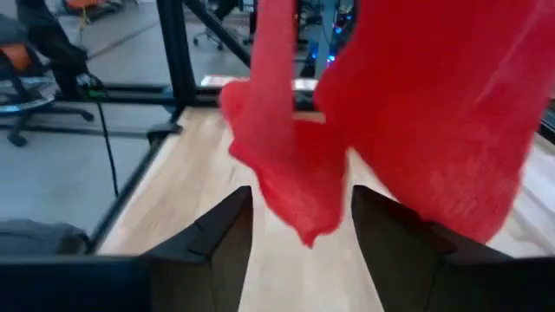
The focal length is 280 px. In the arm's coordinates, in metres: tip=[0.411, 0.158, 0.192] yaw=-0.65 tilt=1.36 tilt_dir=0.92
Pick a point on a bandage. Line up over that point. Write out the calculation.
Bandage: pixel (303, 208)
Going straight down, the gripper lands at: (303, 201)
Gap right in the picture ≈ 0.000 m
Gap up in the picture ≈ 0.001 m
Picture right, in the arm's axes = (cos(yaw), sin(yaw)) = (cos(-0.65), sin(-0.65)) = (0.796, -0.605)
Picture up, in the arm's axes = (-sin(yaw), cos(yaw)) = (0.605, 0.796)
Move = gap right × picture right + gap up × picture up = 0.000 × (0.796, -0.605) + 0.001 × (0.605, 0.796) = (0.001, 0.001) m
New position = tip + move = (0.411, 0.158) + (0.001, 0.001) = (0.412, 0.159) m
Distance to move = √(0.001² + 0.001²) = 0.001 m
Lined up before the move (within 0.02 m)? 0.001 < 0.02, so yes
